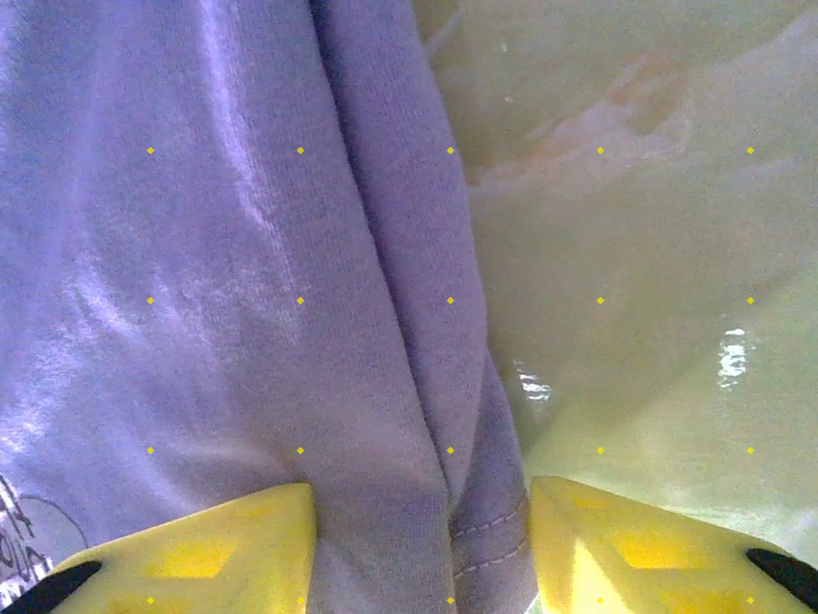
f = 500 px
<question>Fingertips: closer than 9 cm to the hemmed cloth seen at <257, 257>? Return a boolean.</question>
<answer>True</answer>
